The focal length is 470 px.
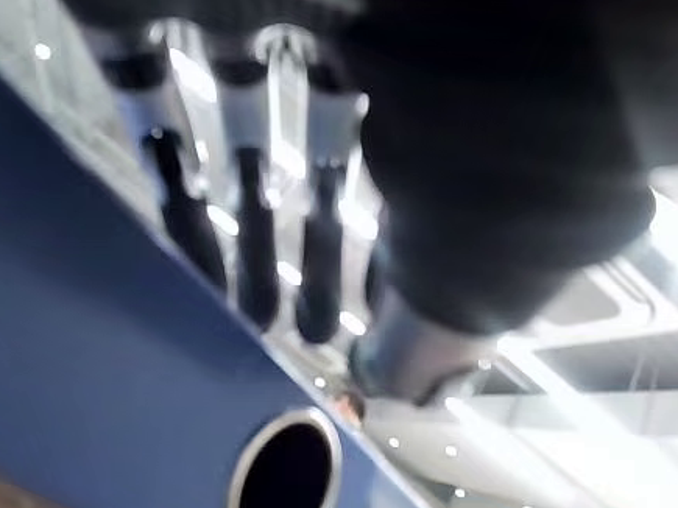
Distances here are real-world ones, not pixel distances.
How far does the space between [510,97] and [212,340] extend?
5.5 cm

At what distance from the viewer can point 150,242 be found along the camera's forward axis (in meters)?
0.071

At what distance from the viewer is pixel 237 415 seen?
0.079 meters

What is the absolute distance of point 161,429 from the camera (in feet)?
0.230

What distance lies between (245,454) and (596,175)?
2.64 inches

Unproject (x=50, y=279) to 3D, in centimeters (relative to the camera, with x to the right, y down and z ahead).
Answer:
(-3.8, 0.3, 6.2)

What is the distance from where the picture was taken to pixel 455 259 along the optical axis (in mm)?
62

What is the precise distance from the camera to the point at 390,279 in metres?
0.071

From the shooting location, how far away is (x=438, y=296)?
68 millimetres

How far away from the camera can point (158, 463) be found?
70 mm

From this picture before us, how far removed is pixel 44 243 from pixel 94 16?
0.031 m

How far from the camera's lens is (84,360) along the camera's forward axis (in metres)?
0.063

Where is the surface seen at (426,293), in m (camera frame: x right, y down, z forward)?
(0.012, 0.006, 0.067)

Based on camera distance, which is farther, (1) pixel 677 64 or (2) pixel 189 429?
(2) pixel 189 429

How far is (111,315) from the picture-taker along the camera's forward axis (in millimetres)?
66

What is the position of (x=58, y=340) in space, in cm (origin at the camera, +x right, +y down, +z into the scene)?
(-3.7, 1.1, 6.2)

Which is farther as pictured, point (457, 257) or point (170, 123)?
point (170, 123)

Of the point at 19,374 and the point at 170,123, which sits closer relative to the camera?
the point at 19,374

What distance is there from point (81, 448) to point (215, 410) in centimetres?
2.0
